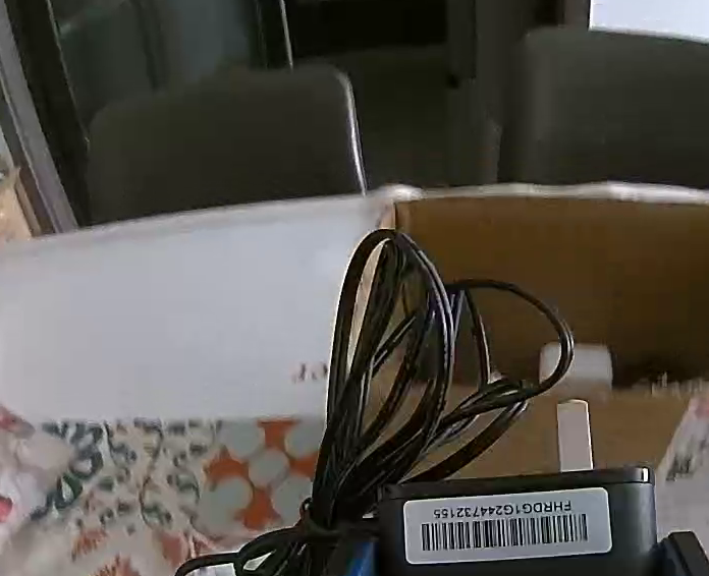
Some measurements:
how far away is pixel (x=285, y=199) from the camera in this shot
Close to 72.0 centimeters.
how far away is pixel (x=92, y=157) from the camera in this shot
Close to 77.4 centimeters.
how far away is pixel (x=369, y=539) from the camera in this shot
Close to 11.0 centimeters.
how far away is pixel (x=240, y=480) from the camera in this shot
Close to 40.0 centimeters.
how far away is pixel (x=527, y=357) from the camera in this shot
Close to 38.5 centimeters.
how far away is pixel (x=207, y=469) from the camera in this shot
Close to 41.2 centimeters.
